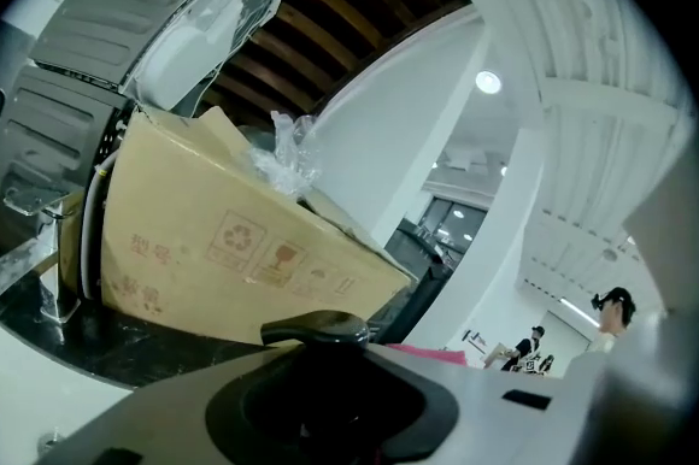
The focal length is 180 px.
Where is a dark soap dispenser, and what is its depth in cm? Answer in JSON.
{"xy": [315, 331], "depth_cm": 9.0}
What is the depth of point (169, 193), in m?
0.149
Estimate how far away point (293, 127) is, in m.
0.305
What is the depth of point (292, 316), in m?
0.298
